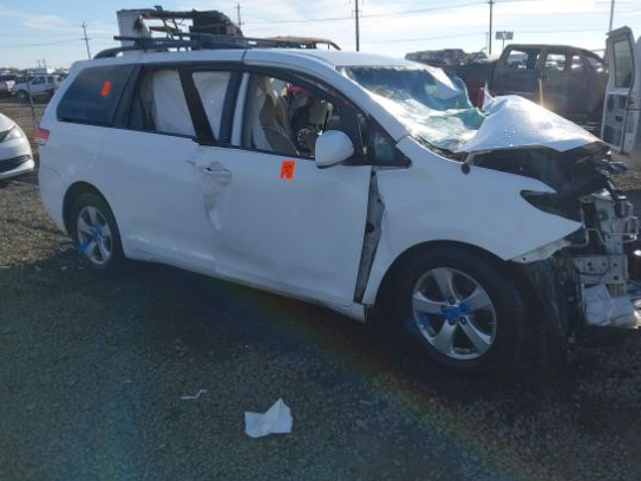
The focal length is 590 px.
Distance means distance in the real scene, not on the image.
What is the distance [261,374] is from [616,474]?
1902 mm

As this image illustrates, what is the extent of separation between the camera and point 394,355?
3628 mm

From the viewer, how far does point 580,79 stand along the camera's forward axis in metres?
12.1

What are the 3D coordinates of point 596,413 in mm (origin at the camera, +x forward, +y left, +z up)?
(2993, -1421, -886)

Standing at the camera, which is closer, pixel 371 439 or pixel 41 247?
pixel 371 439

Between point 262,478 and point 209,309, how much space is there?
1.90 meters

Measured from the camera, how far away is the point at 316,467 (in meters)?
2.70

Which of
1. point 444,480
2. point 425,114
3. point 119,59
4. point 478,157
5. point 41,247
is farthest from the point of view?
point 41,247

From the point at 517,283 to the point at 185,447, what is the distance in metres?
1.86

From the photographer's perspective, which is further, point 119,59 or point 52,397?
point 119,59

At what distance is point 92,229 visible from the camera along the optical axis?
5058 mm

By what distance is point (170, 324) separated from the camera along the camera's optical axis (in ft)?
13.7

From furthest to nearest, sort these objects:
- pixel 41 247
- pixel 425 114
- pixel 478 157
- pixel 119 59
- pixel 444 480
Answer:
pixel 41 247
pixel 119 59
pixel 425 114
pixel 478 157
pixel 444 480

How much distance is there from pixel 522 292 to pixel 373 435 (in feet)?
3.47

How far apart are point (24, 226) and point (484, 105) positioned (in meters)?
5.27

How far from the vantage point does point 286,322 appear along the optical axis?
4095mm

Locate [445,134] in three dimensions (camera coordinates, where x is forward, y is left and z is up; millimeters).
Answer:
(3454, -745, 632)

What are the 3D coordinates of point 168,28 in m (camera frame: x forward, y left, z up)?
(6.24, 1.62, 2.25)

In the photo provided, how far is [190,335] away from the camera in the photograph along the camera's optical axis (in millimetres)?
3990

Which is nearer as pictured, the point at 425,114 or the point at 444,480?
the point at 444,480

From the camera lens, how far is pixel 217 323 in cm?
415

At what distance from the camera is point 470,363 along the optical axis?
320 cm

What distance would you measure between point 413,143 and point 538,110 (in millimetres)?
1268
